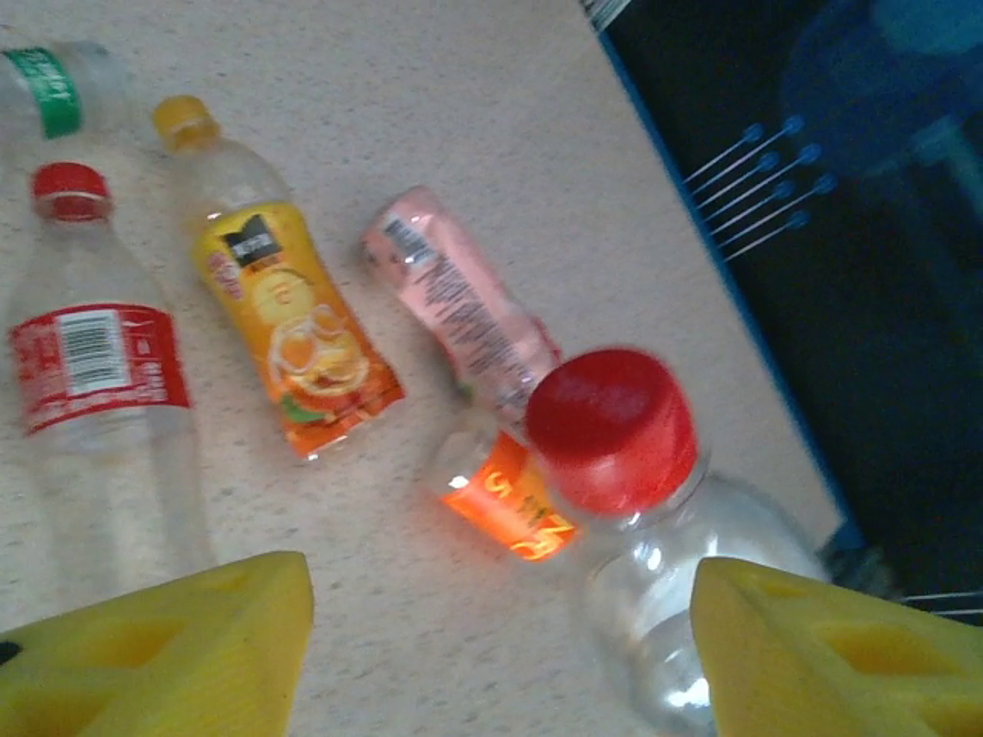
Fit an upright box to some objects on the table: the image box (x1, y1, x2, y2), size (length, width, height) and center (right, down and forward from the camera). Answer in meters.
1. bottle with orange label: [154, 97, 404, 458], [0.199, 0.051, 0.062], [-0.128, -0.050, 0.316] m
2. bottle with orange label: [424, 408, 576, 562], [0.095, 0.044, 0.063], [-0.004, 0.078, 0.348] m

